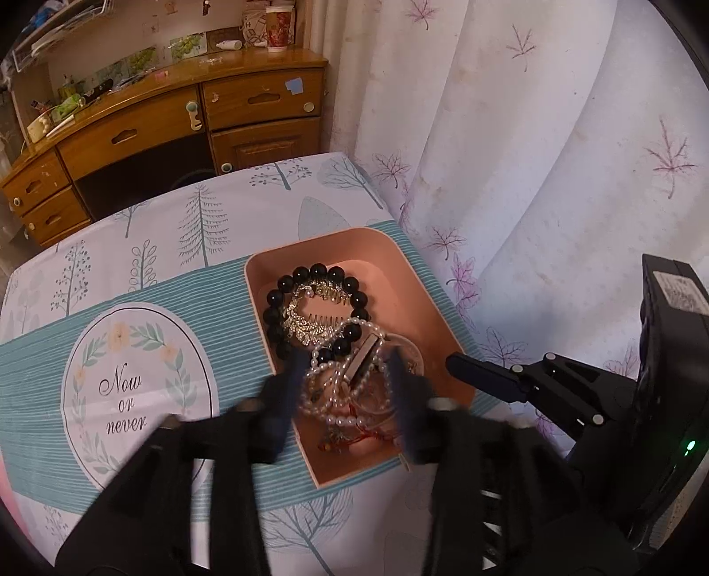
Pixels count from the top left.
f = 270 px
> the depth at the surface at (450, 249), in centimeters?
49 cm
> Is it the case that the surface at (377, 331) is closer to the camera than the surface at (532, 444)?
No
> Between the surface at (302, 298) and the surface at (153, 438), what's closest to the camera?
The surface at (153, 438)
> Tell me the distance from the viewpoint to the surface at (200, 375). (Unit: centimeters)
19 cm
